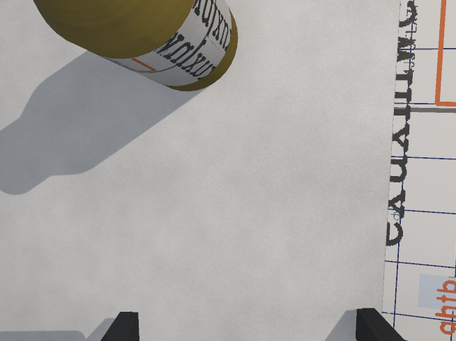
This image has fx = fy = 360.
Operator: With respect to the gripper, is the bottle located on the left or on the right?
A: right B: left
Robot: B: left
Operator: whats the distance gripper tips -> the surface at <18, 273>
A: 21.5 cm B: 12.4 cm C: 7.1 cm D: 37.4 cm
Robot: B: 12.4 cm
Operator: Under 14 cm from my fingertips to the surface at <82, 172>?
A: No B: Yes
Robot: B: Yes
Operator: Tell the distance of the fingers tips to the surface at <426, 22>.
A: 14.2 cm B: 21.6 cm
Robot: A: 14.2 cm
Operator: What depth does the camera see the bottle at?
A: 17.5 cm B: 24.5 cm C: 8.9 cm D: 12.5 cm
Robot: C: 8.9 cm
